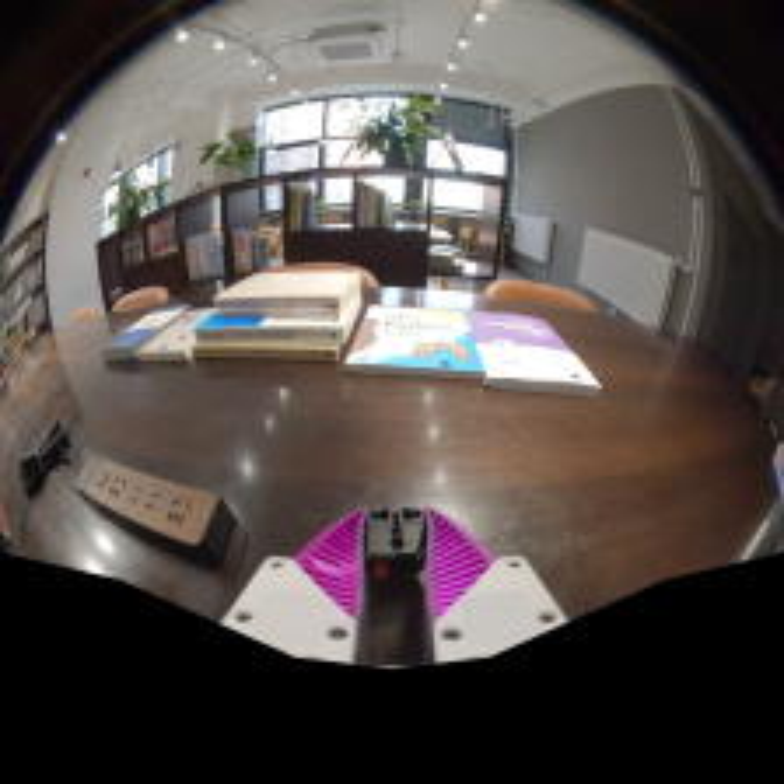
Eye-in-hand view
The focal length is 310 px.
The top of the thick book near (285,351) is 2cm above the table.
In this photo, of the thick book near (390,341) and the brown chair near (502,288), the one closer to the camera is the thick book.
